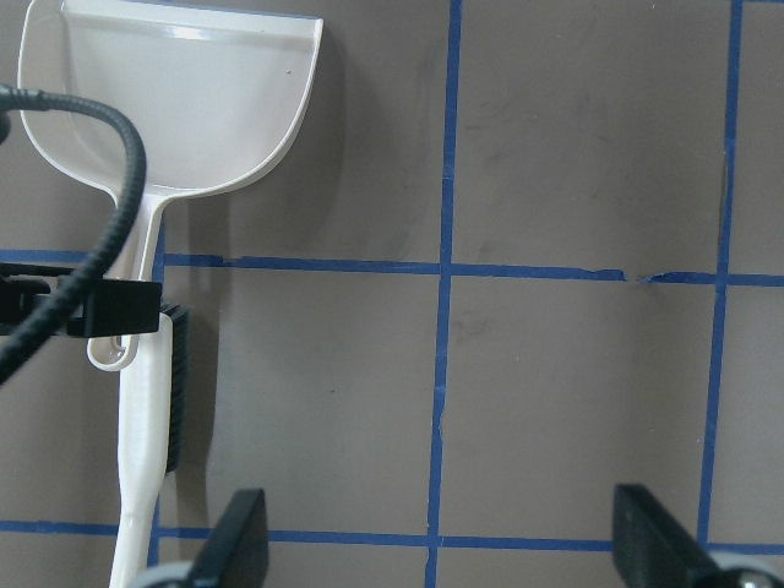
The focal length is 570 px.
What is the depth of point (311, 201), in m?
0.479
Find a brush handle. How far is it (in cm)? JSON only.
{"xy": [145, 380], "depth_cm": 43.4}
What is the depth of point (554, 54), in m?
0.472
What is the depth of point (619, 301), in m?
0.484
